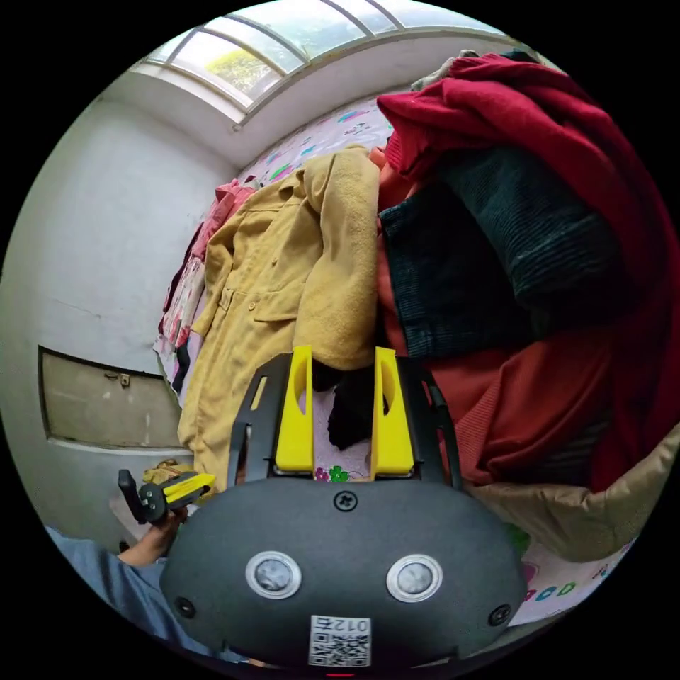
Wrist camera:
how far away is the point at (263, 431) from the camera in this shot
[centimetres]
6.7 cm
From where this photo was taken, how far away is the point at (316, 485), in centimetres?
4.7 cm
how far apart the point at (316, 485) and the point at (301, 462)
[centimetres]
1.3 cm
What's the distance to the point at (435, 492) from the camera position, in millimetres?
44 mm
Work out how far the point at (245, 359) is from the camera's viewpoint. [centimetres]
45.3 cm
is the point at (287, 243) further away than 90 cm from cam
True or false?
False
